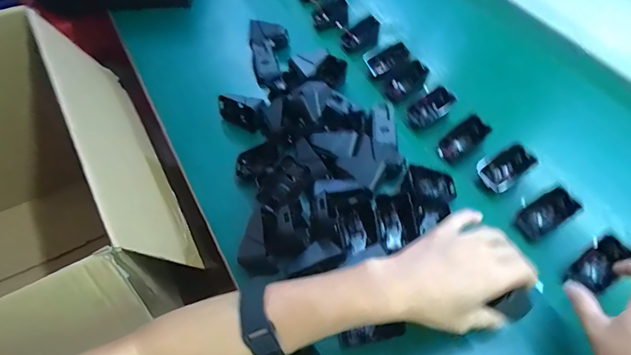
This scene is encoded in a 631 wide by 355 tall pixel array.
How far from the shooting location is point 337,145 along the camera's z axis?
0.51 m

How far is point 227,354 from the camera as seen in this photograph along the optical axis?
0.31m

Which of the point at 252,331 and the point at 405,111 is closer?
the point at 252,331

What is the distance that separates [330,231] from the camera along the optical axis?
1.530ft

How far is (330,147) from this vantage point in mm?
514

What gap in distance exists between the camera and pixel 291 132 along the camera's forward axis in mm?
553

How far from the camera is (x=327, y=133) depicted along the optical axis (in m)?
0.52

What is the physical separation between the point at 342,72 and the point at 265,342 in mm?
437

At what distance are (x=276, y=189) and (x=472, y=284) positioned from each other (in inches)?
10.28

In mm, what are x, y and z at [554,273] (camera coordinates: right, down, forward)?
(280, 112, 441)

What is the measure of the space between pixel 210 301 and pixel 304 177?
18.6 centimetres

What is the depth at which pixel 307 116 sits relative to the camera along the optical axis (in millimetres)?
546

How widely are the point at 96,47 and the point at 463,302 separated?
1.15m

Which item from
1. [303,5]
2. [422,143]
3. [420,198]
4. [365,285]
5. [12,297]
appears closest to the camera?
[365,285]

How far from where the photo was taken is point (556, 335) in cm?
40.6

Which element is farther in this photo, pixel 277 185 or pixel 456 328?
pixel 277 185

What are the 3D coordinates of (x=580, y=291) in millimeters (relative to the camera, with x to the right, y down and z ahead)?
(255, 109, 360)

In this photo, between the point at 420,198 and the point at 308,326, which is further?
the point at 420,198

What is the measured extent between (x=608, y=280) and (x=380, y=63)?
0.43 metres

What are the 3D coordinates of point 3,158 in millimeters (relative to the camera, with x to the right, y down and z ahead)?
(-639, -38, 820)

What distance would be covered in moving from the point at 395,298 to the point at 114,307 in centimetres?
29.8

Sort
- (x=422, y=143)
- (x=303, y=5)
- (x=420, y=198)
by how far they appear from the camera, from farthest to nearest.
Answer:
(x=303, y=5)
(x=422, y=143)
(x=420, y=198)

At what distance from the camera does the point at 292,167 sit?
0.49 metres
